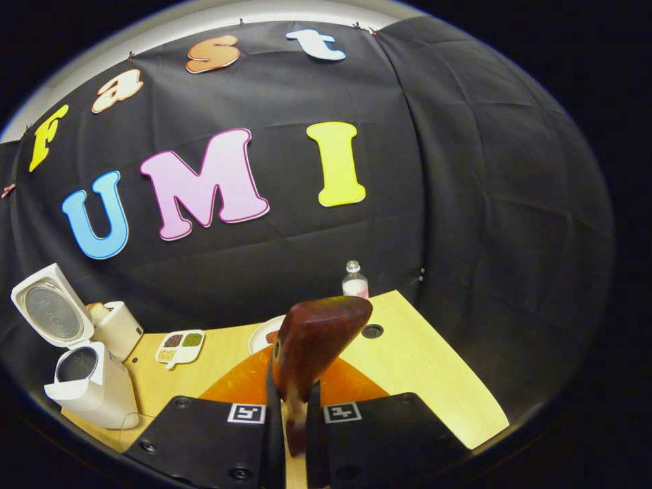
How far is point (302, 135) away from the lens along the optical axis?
0.593 metres

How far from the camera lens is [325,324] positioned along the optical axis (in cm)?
6.6

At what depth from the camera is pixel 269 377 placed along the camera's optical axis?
8.8 cm

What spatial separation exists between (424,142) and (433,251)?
48.9cm

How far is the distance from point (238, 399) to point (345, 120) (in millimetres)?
793

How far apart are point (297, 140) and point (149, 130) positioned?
1.608ft

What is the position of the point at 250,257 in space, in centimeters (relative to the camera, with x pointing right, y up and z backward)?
(-22.9, -4.3, -63.1)

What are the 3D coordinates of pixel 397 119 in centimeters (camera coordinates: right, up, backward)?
(30.2, 54.6, -68.6)

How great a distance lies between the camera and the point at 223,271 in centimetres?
61.7

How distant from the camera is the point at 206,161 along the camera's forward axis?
517 mm

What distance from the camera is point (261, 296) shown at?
2.205 ft

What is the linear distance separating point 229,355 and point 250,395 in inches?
19.86

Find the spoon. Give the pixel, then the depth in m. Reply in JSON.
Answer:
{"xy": [318, 339], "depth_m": 0.066}

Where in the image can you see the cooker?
(90,387)

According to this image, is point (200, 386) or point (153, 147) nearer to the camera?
point (200, 386)

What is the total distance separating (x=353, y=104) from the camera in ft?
2.038

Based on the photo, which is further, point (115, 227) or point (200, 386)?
point (115, 227)

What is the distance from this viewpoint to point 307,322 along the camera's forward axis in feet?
0.215

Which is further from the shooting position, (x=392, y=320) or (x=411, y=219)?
(x=411, y=219)
